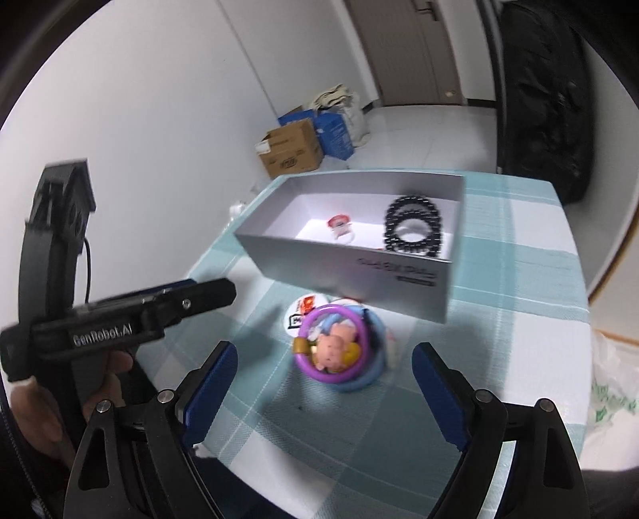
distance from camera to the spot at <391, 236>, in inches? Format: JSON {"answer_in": 8.1}
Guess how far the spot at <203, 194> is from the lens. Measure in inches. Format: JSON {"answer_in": 37.4}
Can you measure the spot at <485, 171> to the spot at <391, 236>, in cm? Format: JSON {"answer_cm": 107.0}
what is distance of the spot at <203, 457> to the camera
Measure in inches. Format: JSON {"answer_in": 5.4}
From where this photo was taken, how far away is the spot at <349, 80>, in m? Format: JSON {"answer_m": 1.617}
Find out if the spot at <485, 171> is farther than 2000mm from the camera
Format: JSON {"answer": false}
